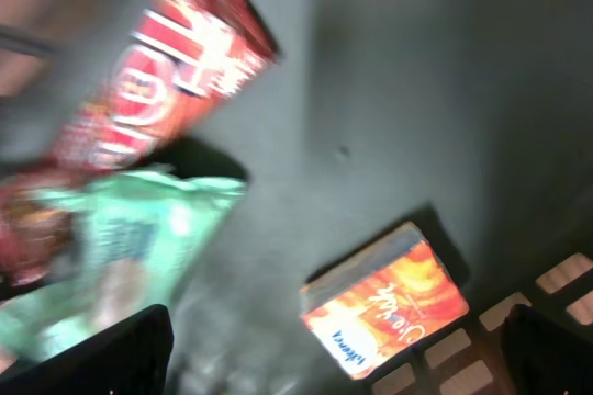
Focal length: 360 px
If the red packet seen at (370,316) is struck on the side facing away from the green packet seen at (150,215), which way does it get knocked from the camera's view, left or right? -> left
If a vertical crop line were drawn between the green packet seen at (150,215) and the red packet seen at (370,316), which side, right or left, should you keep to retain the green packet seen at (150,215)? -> left
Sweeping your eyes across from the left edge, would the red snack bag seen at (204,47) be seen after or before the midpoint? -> before
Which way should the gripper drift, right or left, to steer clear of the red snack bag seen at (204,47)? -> right
